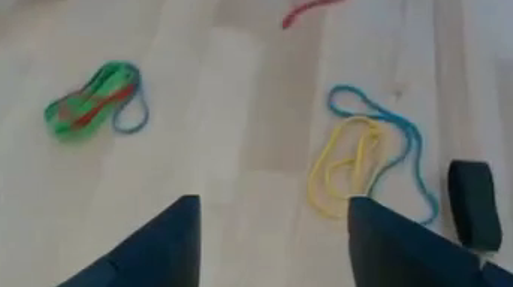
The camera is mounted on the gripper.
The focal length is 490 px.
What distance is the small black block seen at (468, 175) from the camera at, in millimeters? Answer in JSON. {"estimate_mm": 321}
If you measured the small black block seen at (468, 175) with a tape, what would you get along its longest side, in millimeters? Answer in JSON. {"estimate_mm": 59}
